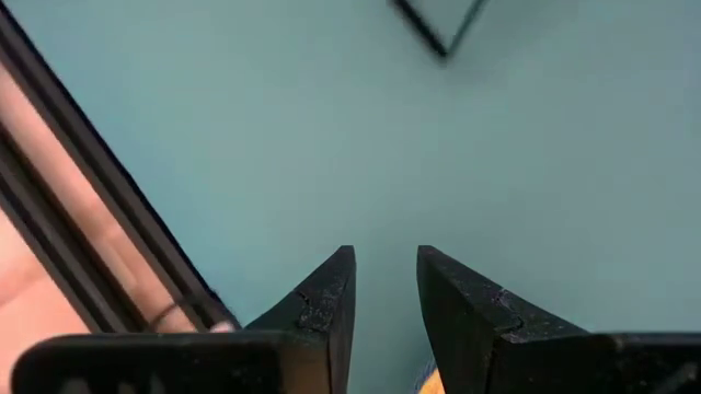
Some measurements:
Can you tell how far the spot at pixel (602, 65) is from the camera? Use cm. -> 25.5 centimetres
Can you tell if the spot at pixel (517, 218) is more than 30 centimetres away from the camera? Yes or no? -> no
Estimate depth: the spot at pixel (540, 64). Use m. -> 0.255 metres
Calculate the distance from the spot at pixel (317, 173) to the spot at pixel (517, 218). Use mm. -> 146 millimetres
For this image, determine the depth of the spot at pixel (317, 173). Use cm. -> 25.1 centimetres
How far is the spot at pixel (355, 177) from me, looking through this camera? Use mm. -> 251 millimetres
